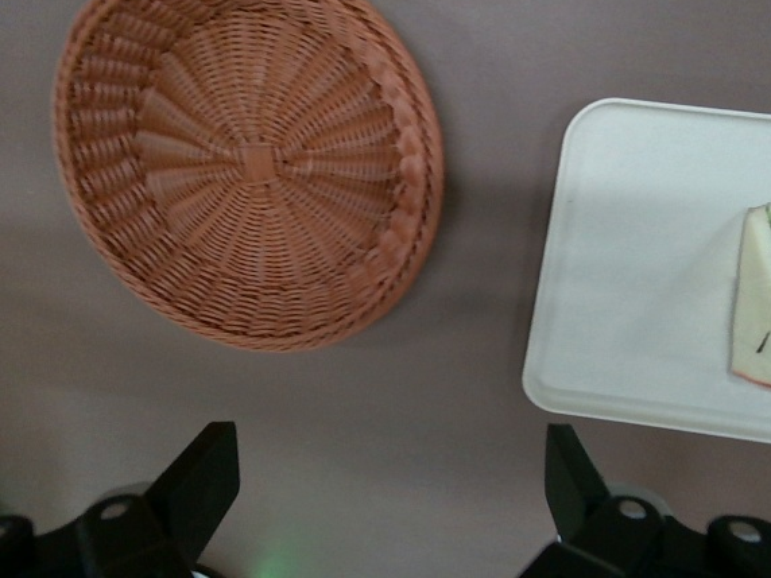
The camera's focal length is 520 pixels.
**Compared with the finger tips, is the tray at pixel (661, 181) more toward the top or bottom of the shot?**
Top

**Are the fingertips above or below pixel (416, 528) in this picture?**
Above

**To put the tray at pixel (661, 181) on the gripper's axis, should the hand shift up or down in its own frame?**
up

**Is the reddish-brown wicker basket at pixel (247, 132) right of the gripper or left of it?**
left

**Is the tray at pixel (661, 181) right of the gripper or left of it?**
right

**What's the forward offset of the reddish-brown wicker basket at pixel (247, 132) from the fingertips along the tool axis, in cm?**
26.9

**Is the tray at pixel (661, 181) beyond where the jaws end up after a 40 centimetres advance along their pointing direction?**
No

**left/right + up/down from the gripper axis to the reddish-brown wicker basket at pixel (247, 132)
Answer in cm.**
13.4 left / 11.1 up

